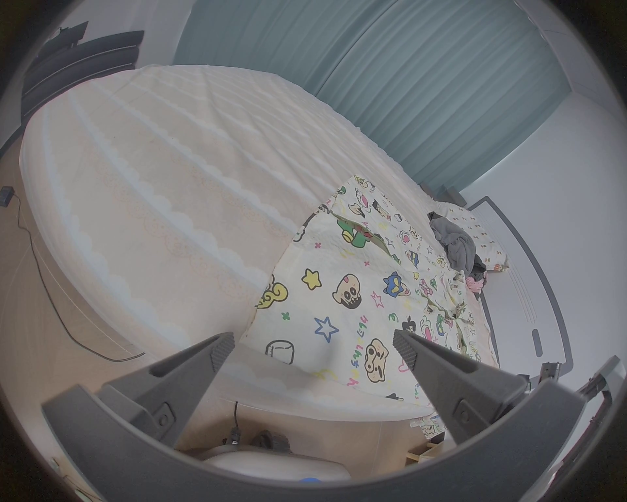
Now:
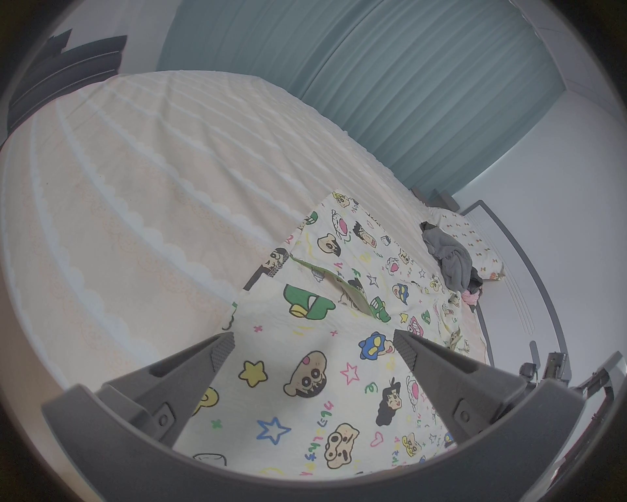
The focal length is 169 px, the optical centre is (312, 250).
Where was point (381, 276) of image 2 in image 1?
[396, 241]
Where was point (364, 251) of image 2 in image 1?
[382, 221]
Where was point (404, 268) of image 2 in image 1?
[414, 242]
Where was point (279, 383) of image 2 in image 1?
[329, 290]
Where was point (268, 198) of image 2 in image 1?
[309, 173]
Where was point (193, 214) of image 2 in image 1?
[259, 174]
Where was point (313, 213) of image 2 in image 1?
[342, 187]
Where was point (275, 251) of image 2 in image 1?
[321, 206]
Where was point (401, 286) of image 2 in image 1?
[412, 253]
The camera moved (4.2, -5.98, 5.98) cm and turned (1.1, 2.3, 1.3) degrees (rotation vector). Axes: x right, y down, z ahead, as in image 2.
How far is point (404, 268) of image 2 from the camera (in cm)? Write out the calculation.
Same point in image 1: (414, 242)
Lens distortion: too large to triangulate
Depth by eye: about 35.1 cm
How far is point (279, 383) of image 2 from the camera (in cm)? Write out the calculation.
Same point in image 1: (329, 290)
Lens distortion: too large to triangulate
Depth by eye: about 11.4 cm
